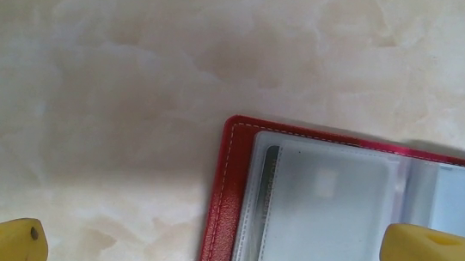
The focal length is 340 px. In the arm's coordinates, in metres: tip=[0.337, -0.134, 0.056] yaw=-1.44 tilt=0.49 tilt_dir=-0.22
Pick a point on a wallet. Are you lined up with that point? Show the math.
Wallet: pixel (305, 200)
Where the gripper would land: (194, 200)
Gap right in the image: about 0.047 m
Gap up in the image: about -0.001 m
Image right, in the arm's axes = (cos(yaw), sin(yaw)) = (cos(-1.44), sin(-1.44)) = (0.130, -0.991)
Image up, in the arm's axes = (-sin(yaw), cos(yaw)) = (0.991, 0.130)
Move = gap right * image right + gap up * image up = 0.047 * (0.130, -0.991) + (-0.001) * (0.991, 0.130) = (0.005, -0.047) m
Goal = tip + move = (0.337, -0.134) + (0.005, -0.047) = (0.342, -0.181) m
Distance to move = sqrt(0.005^2 + (-0.047)^2) = 0.047 m
Lined up (within 0.02 m)? 0.047 >= 0.02, so no
